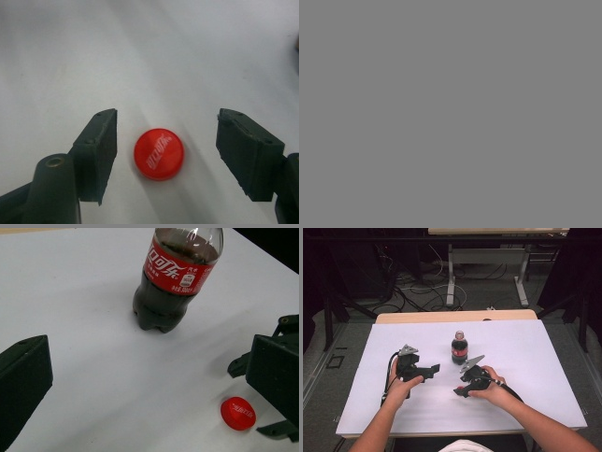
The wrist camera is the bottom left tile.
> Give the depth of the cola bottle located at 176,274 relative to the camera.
17.6cm
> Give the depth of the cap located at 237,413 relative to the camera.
19.6cm
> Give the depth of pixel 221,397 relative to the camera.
21.6cm
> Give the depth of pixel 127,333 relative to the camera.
23.0cm
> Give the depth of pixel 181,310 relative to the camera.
21.9cm
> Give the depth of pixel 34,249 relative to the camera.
26.8cm
